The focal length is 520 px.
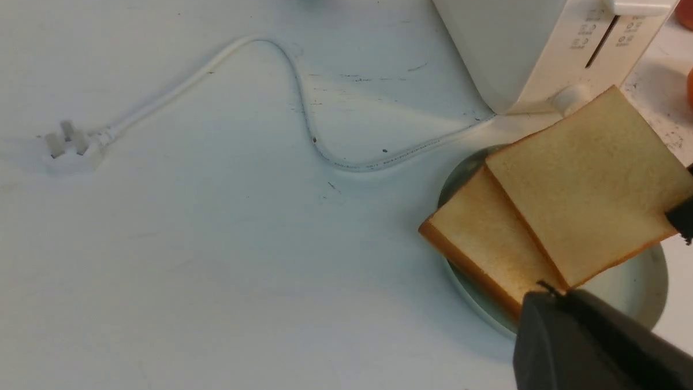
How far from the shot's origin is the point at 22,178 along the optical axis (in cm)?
38.2

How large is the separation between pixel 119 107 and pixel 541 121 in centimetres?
38.0

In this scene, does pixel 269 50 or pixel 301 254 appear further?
pixel 269 50

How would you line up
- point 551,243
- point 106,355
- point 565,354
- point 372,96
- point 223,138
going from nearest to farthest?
point 565,354 < point 106,355 < point 551,243 < point 223,138 < point 372,96

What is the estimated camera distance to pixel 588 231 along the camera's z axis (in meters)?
0.37

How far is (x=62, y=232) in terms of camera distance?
1.190 feet

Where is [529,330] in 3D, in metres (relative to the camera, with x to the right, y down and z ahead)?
(0.038, 0.028, 0.107)

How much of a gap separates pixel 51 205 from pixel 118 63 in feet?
0.49

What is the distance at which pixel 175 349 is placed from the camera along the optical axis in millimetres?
329

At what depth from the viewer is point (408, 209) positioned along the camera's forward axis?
418mm

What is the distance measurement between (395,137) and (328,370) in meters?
0.21

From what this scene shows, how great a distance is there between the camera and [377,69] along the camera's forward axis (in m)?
0.51

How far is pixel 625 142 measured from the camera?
37.8 cm

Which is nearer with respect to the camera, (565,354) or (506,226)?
(565,354)

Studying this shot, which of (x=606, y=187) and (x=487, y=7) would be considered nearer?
(x=606, y=187)

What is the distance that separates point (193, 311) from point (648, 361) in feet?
0.99

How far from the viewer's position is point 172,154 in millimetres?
413

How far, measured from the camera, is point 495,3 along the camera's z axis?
44.6cm

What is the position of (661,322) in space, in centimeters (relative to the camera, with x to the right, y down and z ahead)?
(23.9, 9.7, 39.4)

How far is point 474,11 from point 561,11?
4.20 inches

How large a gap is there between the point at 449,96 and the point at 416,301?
22.1 cm

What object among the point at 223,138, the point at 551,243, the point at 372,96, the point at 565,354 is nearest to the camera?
the point at 565,354

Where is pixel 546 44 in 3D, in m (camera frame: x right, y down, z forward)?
(0.154, -0.116, 0.402)
